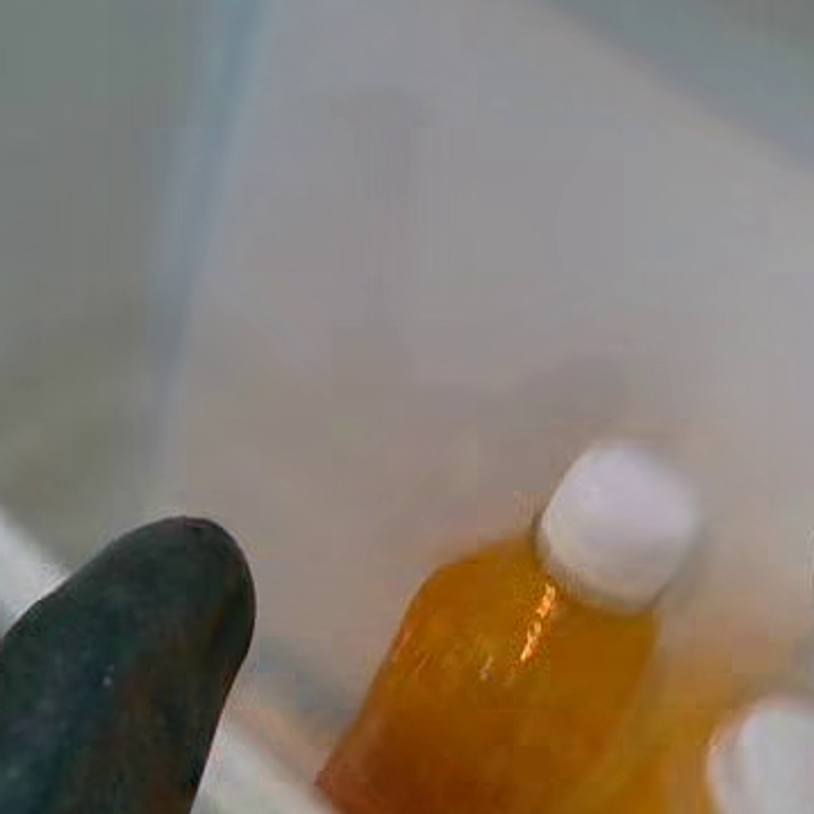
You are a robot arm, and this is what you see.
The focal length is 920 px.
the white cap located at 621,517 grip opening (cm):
3
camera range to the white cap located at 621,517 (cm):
17
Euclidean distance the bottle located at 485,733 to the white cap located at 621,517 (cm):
6
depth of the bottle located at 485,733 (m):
0.20
